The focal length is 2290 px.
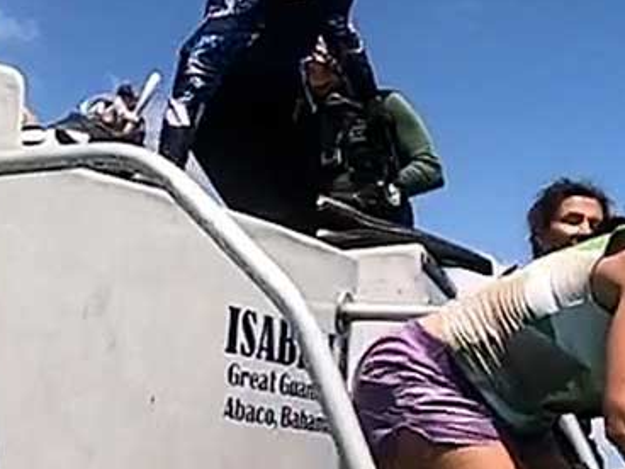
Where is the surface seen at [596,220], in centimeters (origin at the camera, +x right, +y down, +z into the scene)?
(66, -3, 533)

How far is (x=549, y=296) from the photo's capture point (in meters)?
4.34

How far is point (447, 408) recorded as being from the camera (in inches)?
171

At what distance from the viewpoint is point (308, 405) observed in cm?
600

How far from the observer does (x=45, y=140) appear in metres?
5.10

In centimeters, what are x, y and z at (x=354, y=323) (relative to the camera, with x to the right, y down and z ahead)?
(12, 25, 629)

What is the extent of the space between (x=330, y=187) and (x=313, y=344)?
2.67 meters

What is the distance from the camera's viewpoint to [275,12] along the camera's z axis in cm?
636

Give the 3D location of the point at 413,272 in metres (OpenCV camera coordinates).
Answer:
(0.30, 0.11, 6.70)

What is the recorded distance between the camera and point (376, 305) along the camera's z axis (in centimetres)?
637

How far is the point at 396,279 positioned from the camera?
6.64 metres

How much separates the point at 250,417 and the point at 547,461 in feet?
4.10

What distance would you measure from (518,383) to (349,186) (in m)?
2.52

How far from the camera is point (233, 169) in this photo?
677 centimetres

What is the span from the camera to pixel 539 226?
17.8 ft
